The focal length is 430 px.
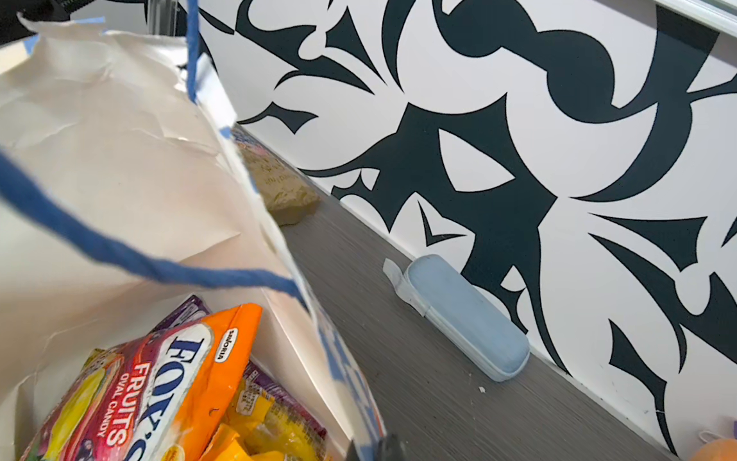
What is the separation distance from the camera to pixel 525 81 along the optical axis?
0.500m

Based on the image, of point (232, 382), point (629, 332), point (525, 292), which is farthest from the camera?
point (525, 292)

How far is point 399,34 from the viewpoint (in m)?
0.567

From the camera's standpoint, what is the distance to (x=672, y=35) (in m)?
0.405

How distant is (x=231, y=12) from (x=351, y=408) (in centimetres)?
77.1

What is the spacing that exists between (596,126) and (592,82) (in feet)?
0.152

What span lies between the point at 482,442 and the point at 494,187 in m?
0.288

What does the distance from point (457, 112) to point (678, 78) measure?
24.5 centimetres

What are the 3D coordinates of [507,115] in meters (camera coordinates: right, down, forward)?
(0.174, -0.136, 0.525)

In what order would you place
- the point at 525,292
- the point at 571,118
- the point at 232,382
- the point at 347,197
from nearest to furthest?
1. the point at 232,382
2. the point at 571,118
3. the point at 525,292
4. the point at 347,197

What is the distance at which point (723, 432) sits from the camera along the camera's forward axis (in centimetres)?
50.6

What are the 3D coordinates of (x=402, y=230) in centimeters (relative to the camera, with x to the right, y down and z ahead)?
(5.4, -0.1, 67.4)

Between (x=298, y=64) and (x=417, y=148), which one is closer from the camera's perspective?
(x=417, y=148)

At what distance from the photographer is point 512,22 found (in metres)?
0.484

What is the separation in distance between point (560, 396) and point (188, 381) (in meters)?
0.469

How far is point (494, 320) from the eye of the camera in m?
0.524

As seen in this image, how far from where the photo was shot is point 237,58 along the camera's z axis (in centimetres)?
75.3

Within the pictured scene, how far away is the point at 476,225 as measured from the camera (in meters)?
0.599

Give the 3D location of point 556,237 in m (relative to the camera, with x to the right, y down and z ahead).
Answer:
(0.242, 0.008, 0.542)

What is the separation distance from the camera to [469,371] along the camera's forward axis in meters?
0.510

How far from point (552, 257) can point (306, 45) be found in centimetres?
46.3

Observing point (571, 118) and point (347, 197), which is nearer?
point (571, 118)

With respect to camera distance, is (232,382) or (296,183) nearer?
(232,382)
